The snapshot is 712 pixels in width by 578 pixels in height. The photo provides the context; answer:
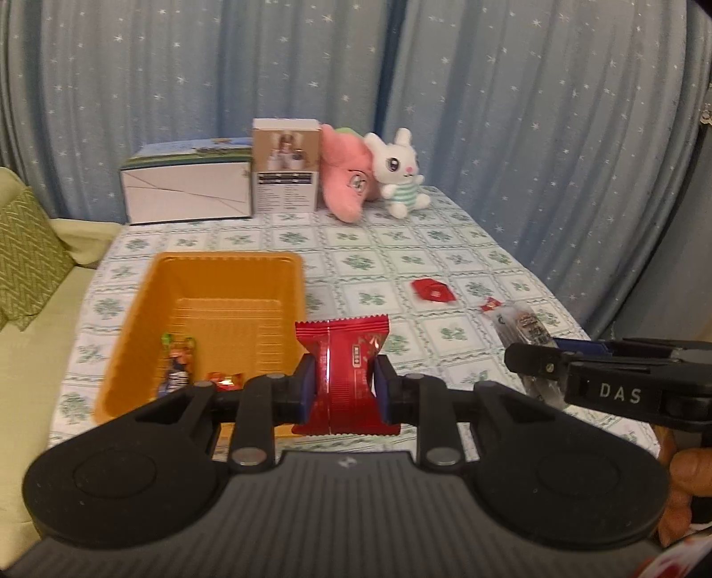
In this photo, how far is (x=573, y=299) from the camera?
1189 millimetres

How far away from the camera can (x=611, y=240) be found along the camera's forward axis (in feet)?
3.249

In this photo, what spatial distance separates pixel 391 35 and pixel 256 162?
49.7 cm

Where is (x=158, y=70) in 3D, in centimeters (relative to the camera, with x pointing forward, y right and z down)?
(70.5, -55.6, -62.3)

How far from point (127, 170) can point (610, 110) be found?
4.546 ft

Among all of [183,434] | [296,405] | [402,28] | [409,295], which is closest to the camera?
[183,434]

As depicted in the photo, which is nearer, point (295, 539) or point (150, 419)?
point (295, 539)

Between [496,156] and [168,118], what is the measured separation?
101.9 centimetres

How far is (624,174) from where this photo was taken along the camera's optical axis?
2.782ft

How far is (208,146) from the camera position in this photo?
64.5 centimetres

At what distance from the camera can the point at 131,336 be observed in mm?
317

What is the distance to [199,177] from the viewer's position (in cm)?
58.0

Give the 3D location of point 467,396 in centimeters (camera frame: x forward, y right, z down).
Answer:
(9.1, 3.5, 3.4)

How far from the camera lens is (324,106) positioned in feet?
2.712

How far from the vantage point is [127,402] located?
275 mm

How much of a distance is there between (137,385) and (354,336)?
0.985 feet

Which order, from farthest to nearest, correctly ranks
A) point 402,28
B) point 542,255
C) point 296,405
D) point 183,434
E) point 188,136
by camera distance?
1. point 542,255
2. point 188,136
3. point 402,28
4. point 296,405
5. point 183,434

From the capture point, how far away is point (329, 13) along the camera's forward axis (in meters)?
0.652

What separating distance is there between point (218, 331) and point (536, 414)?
1.355 ft

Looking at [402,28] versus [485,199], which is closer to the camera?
[402,28]

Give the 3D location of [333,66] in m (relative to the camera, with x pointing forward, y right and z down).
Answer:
(0.750, -0.043, -0.575)

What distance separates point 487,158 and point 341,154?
53.6cm

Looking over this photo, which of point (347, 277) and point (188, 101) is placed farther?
point (188, 101)
